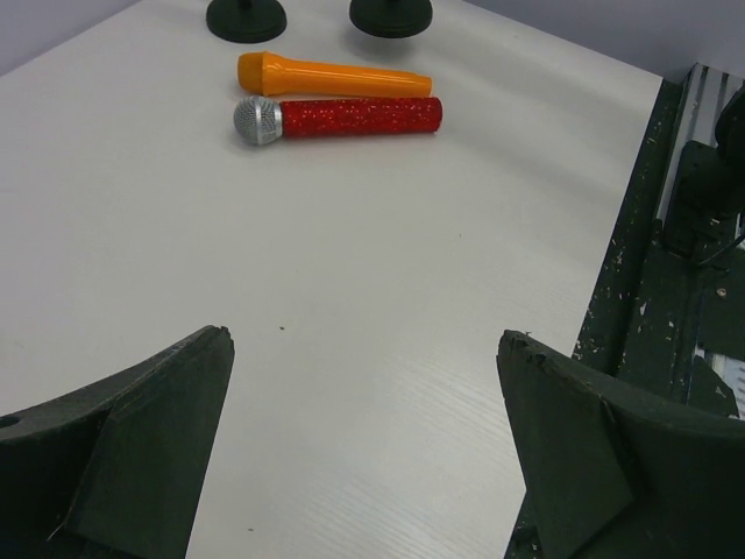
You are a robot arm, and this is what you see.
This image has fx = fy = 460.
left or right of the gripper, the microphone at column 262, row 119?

left

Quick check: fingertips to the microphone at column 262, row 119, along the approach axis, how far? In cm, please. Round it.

35 cm

